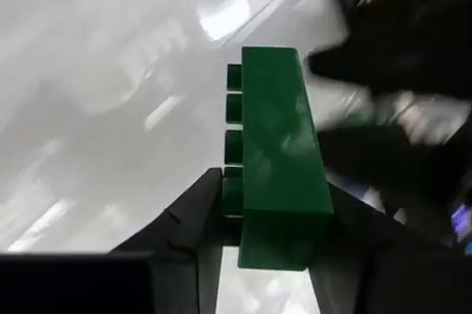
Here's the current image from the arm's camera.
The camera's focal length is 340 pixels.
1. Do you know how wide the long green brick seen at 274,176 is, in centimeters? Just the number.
1.9
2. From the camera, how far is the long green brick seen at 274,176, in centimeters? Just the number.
7.7
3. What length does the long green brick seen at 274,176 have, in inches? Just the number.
2.7
